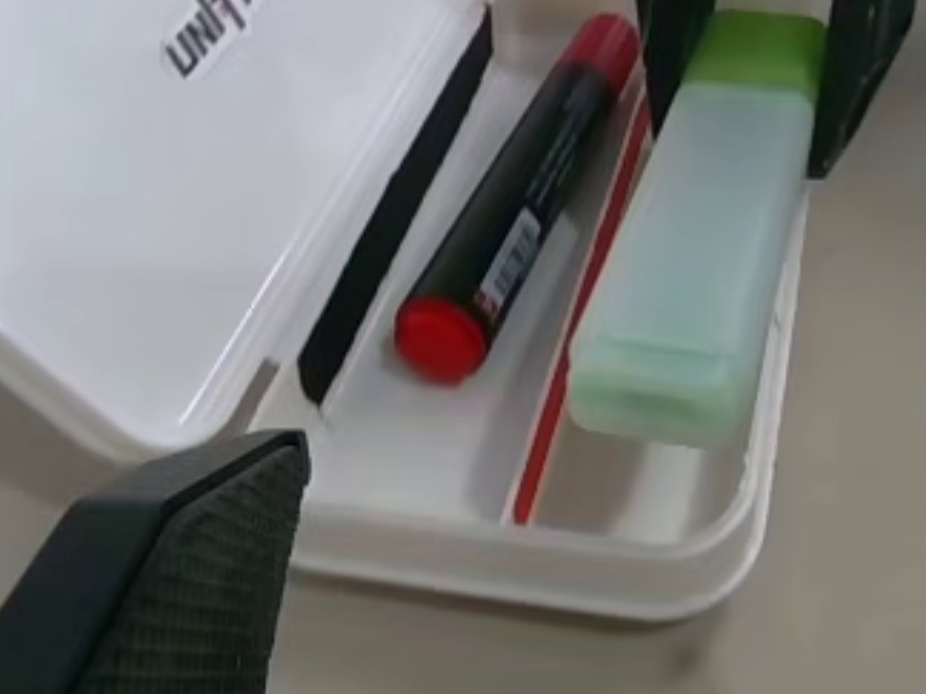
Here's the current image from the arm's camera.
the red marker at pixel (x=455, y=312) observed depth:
21.8 centimetres
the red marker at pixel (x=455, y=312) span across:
1.7 centimetres
